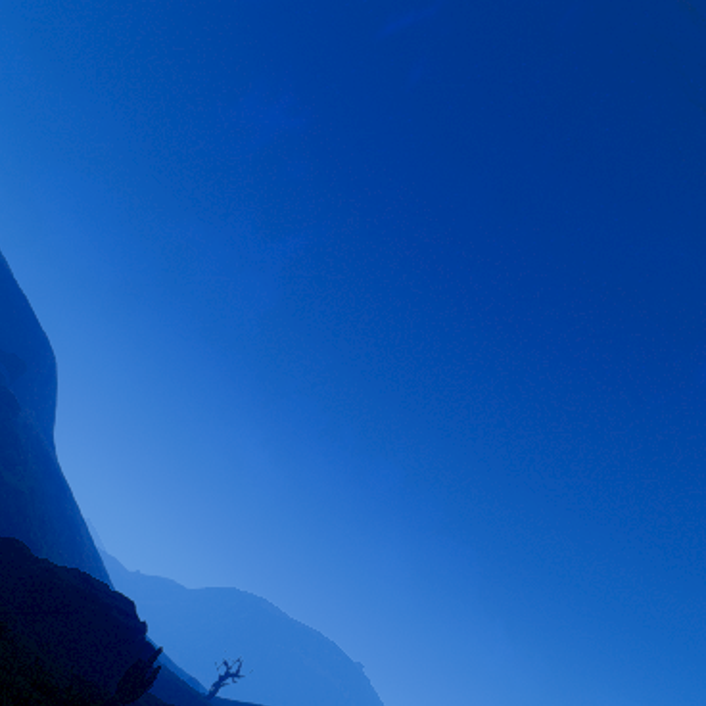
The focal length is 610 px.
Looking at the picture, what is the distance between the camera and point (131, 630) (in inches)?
1535

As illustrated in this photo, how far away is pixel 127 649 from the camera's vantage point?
39.0 meters

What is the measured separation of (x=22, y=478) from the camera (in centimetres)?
7856

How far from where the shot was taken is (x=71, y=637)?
3548 centimetres

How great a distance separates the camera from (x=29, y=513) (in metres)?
75.2

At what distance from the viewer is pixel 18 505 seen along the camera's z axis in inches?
2876

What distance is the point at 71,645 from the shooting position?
3544 cm

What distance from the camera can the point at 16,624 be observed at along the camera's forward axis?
108 ft
